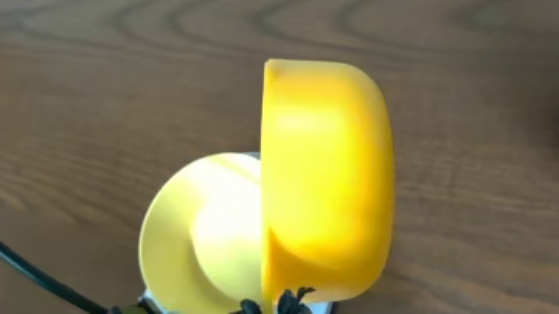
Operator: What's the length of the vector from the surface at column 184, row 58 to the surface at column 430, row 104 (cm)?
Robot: 26.4 centimeters
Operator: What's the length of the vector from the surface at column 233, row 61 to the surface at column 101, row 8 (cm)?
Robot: 23.1 centimeters
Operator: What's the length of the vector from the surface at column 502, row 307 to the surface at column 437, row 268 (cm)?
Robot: 4.7 centimeters
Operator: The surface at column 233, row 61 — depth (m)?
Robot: 0.509 meters
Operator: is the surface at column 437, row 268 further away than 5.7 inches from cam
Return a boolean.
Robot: true
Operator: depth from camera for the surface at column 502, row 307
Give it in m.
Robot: 0.334 meters
